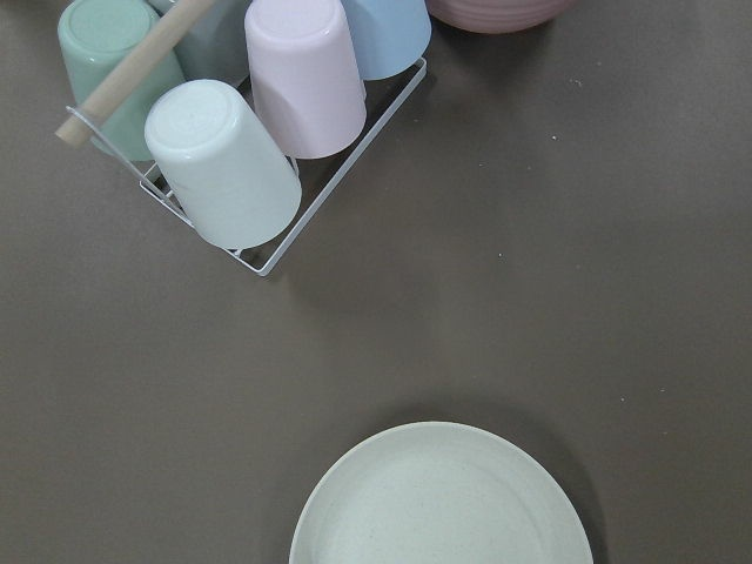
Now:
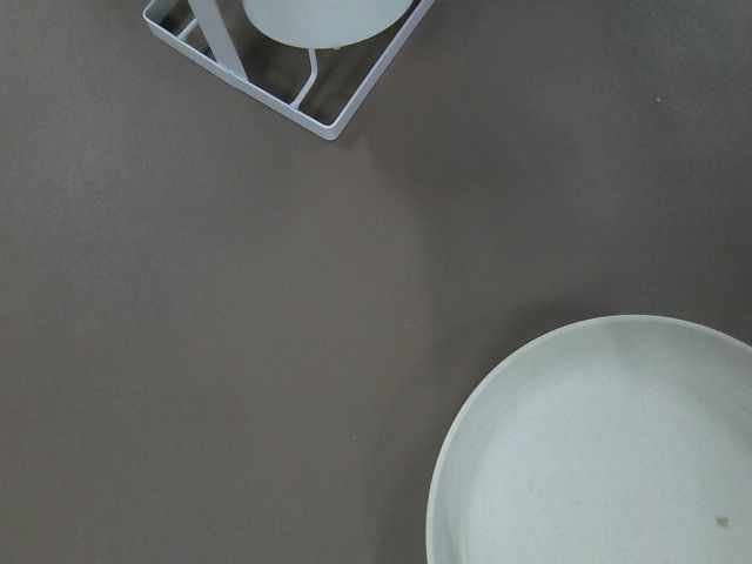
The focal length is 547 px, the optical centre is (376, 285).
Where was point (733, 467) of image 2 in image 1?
[516, 530]
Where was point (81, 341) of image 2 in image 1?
[85, 410]
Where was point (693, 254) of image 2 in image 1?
[510, 373]
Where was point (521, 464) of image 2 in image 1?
[368, 517]
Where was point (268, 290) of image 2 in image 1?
[210, 383]
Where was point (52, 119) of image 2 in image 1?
[75, 251]
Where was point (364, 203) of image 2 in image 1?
[281, 323]
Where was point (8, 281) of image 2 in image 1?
[40, 366]
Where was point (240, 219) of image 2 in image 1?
[196, 330]
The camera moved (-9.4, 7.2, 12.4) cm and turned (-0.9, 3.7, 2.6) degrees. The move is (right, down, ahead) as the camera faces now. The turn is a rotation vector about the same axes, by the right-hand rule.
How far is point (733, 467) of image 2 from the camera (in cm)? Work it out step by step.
Same point in image 1: (516, 530)
Lens distortion: small
Without the rotation = (516, 530) rotated by (0.9, -3.7, -2.6) degrees = (489, 511)
Parallax in x = 489 - 733 = -244 px
Pixels from centre = 489 - 376 = 113 px
Depth = (focal length * move right - pixels from centre * move ahead) / parallax = (547 * (-9.4) - 113 * 12.4) / (-244) = (-5141.8 - 1401.2) / (-244) = -6543 / (-244) = 26.8 cm
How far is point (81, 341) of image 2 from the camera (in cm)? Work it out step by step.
Same point in image 1: (85, 410)
Lens distortion: small
Without the rotation = (85, 410) rotated by (0.9, -3.7, -2.6) degrees = (45, 420)
Parallax in y = 420 - 341 = 79 px
Pixels from centre = 420 - 285 = 135 px
Depth = (focal length * move down - pixels from centre * move ahead) / parallax = (547 * 7.2 - 135 * 12.4) / 79 = (3938.4 - 1674) / 79 = 2264.4 / 79 = 28.7 cm
